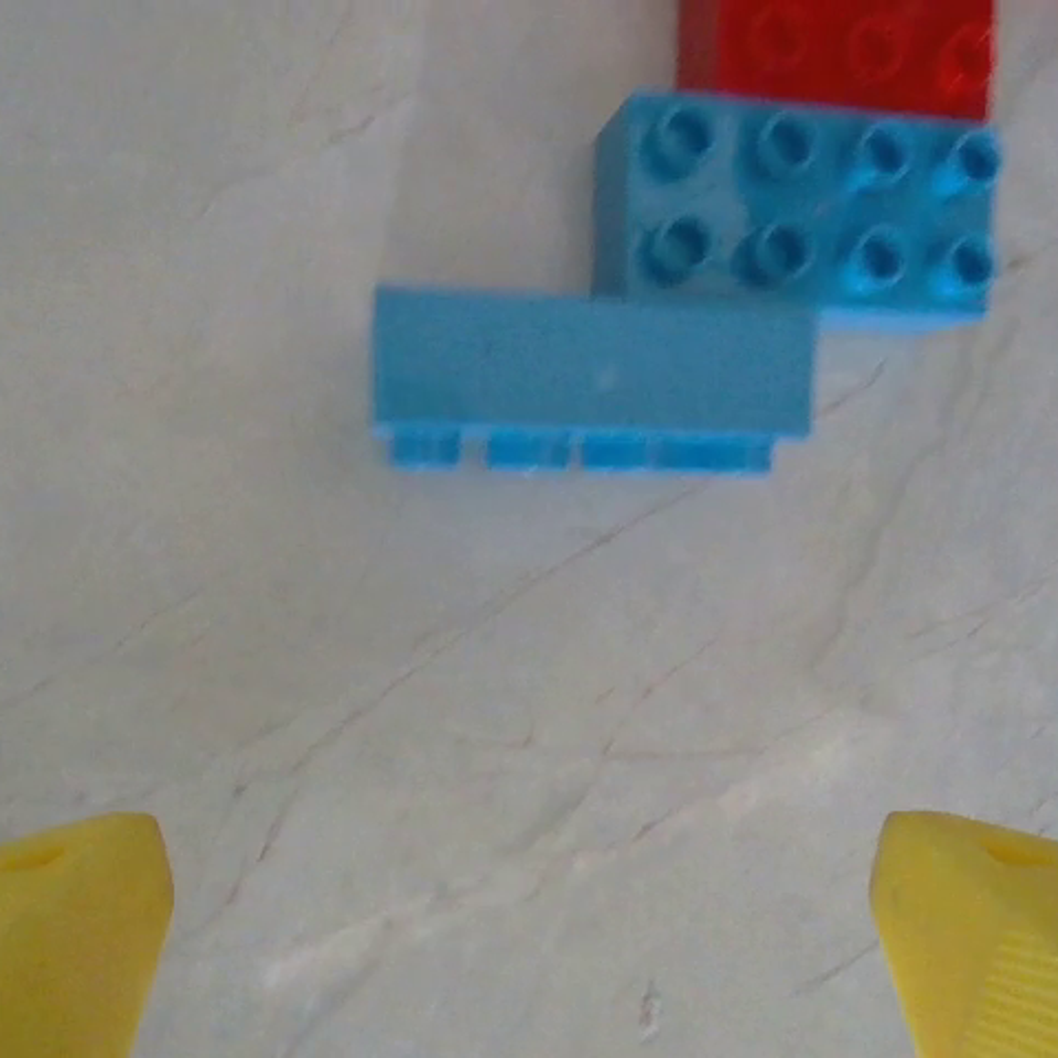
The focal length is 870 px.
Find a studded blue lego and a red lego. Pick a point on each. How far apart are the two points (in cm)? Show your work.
Studded blue lego: pixel (805, 217), depth ~ 13.5 cm
Red lego: pixel (838, 47), depth ~ 13.5 cm
Gap across the image ~ 2.8 cm
Depth gap = 13.5 - 13.5 = 0.0 cm
Straight-line distance = sqrt(gap across the image**2 + depth gap**2) = sqrt(2.8**2 + 0.0**2) = 2.8 cm
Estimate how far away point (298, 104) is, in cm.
13.9
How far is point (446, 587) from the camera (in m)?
0.150
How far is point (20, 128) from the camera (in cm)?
13.2
